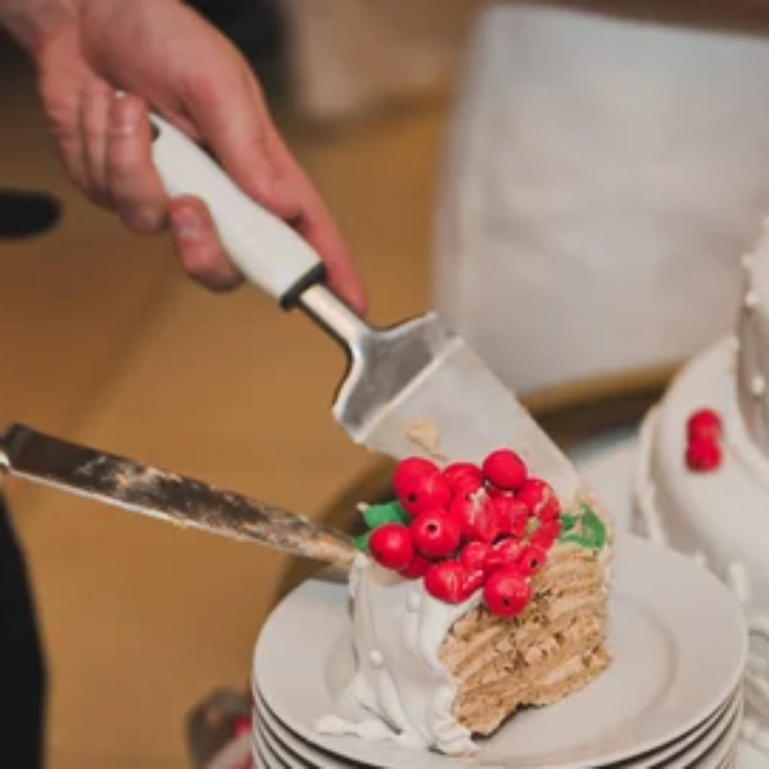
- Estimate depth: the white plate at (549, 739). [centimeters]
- 109 centimeters
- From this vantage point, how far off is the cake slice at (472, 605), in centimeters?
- 107 centimeters
